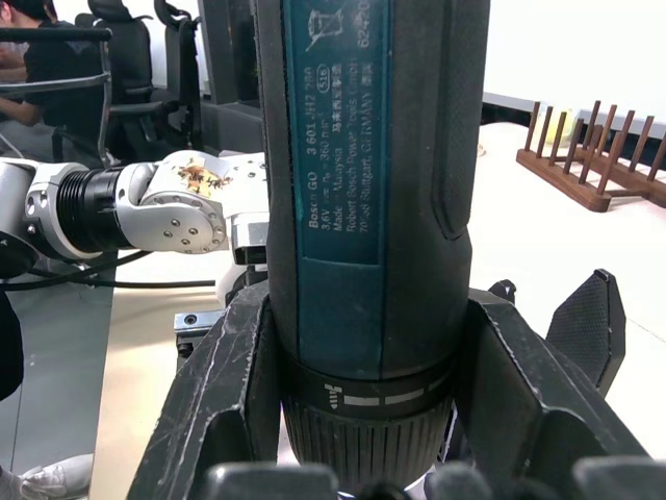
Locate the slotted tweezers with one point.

not in the image

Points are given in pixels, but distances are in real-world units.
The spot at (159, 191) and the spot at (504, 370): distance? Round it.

0.23 m

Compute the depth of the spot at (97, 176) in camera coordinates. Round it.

0.26 m

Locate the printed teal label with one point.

(331, 156)

